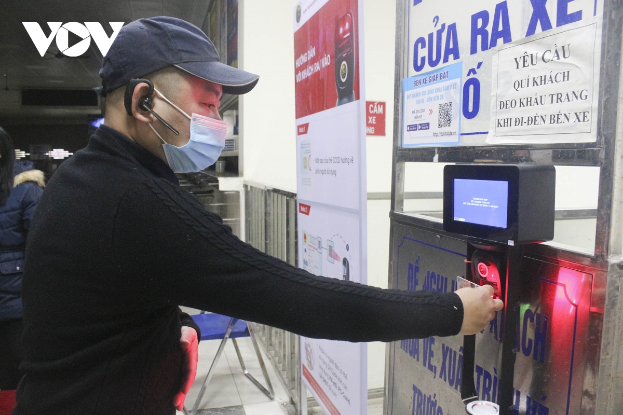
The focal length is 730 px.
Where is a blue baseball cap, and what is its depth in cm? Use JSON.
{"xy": [165, 52], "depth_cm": 128.7}
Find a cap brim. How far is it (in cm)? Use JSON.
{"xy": [222, 75], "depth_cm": 133.2}
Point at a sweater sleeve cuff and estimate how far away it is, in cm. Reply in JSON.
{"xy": [454, 314], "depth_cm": 120.7}
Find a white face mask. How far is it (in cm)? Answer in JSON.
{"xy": [197, 143], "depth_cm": 140.1}
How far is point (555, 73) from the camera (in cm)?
124.7
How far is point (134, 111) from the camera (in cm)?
129.5
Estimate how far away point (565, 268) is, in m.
1.204
